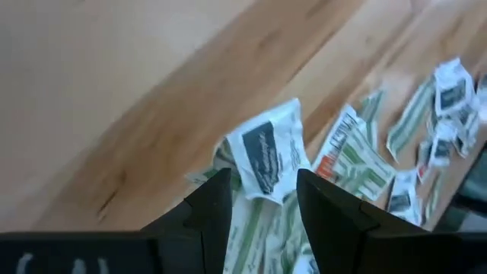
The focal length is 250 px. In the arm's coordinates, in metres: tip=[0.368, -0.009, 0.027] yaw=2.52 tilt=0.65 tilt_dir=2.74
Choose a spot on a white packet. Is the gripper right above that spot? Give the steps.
White packet: at (266, 139)
Where the gripper would land: (246, 172)
Offset right in the image ≈ 0.012 m
Offset up in the image ≈ 0.015 m
Image right, in the arm's axes = (cos(yaw), sin(yaw)) = (cos(2.52), sin(2.52)) = (-0.813, 0.582)
Image up, in the arm's axes = (-sin(yaw), cos(yaw)) = (-0.582, -0.813)
Move = offset right × image right + offset up × image up = 0.012 × (-0.813, 0.582) + 0.015 × (-0.582, -0.813) = (-0.018, -0.005) m
New position = tip + move = (0.368, -0.009) + (-0.018, -0.005) = (0.350, -0.014) m
Length of the move = √((-0.018)² + (-0.005)²) = 0.019 m
Lined up (within 0.02 m)? 0.019 < 0.02, so yes
